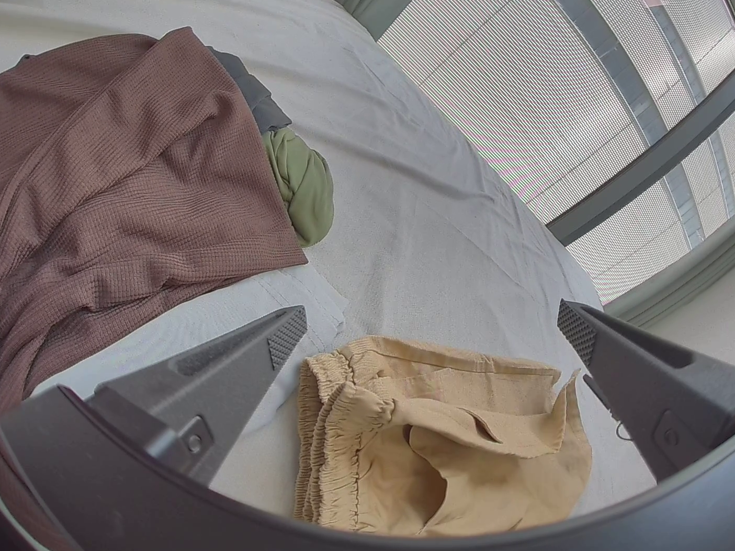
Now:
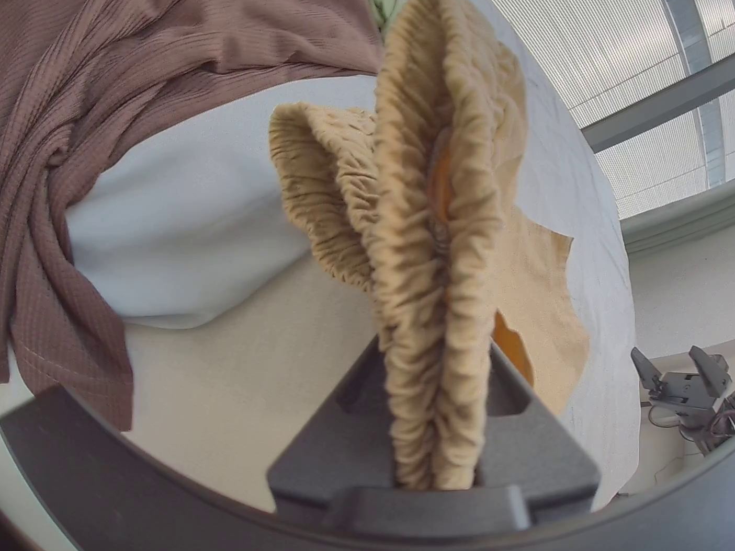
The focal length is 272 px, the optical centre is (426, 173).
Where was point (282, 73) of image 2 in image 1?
[157, 302]
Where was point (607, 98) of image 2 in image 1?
[573, 186]
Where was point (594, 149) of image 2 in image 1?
[565, 242]
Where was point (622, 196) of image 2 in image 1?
[606, 278]
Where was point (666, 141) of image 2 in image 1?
[639, 216]
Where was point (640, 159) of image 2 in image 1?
[617, 239]
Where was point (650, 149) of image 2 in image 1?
[625, 227]
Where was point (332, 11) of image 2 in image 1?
[229, 197]
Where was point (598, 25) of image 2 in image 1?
[553, 119]
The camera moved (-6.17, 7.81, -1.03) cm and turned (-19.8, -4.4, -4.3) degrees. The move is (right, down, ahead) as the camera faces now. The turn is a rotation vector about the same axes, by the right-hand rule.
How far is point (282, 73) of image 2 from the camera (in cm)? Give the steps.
Same point in image 1: (157, 302)
Lens distortion: too large to triangulate
Depth ~ 13.8 cm
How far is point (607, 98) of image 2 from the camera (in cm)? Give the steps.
Same point in image 1: (573, 186)
Lens distortion: too large to triangulate
Depth ~ 121.4 cm
